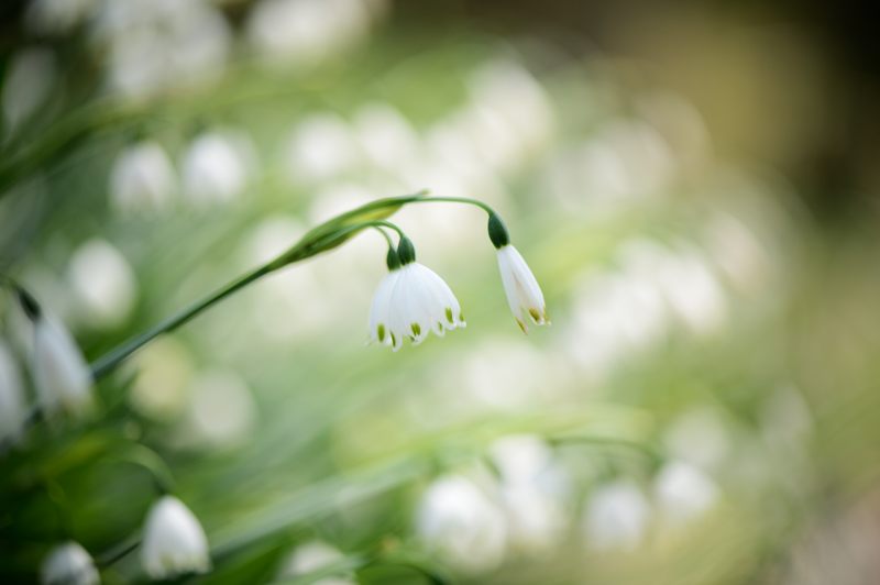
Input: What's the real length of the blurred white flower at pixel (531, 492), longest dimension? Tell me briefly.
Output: I'd guess 3 cm.
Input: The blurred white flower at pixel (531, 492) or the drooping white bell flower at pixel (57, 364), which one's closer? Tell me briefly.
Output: Closer: the drooping white bell flower
